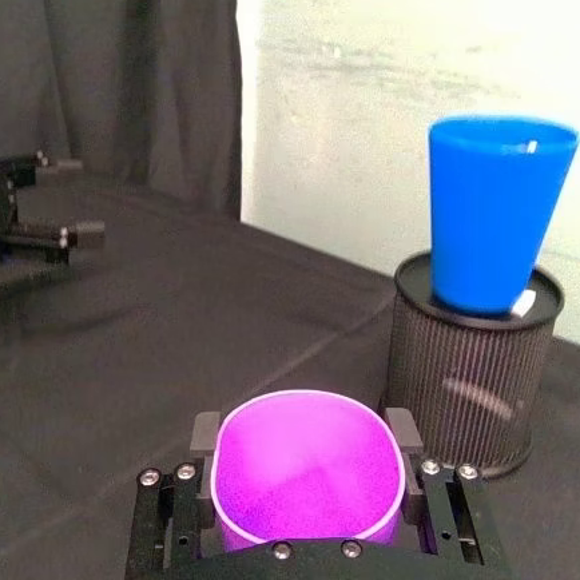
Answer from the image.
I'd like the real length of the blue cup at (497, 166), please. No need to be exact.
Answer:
0.10 m
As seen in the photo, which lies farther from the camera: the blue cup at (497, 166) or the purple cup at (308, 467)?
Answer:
The blue cup
